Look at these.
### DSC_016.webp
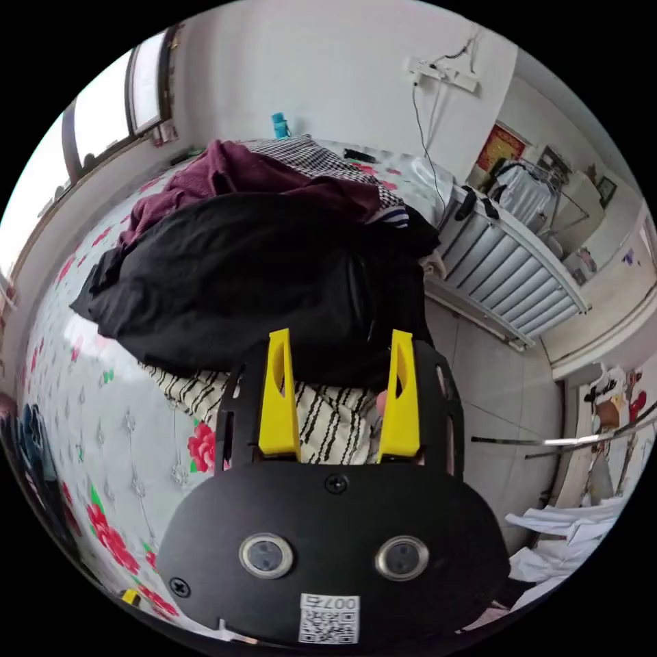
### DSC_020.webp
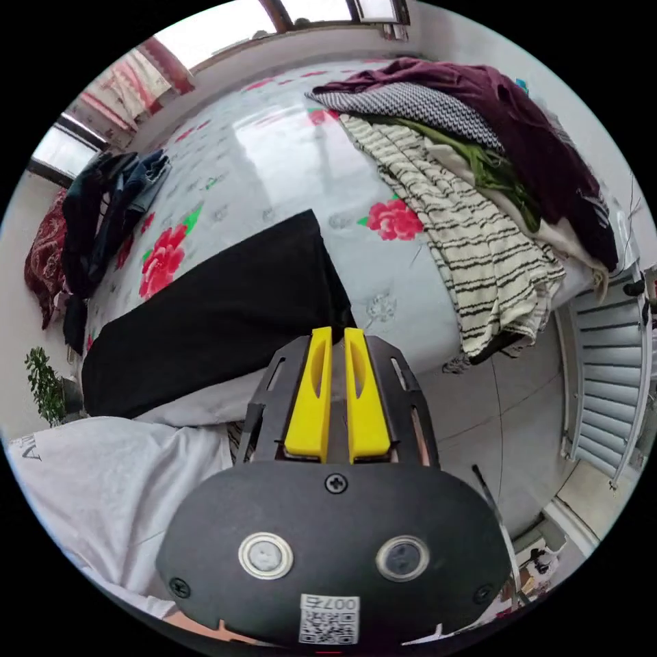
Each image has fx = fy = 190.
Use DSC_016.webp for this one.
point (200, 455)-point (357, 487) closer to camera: point (357, 487)
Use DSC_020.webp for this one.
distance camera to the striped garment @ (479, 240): 0.196 meters
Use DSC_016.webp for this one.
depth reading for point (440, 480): 0.042 meters
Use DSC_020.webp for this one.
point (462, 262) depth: 0.201 meters
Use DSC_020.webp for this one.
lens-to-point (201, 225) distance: 0.319 meters
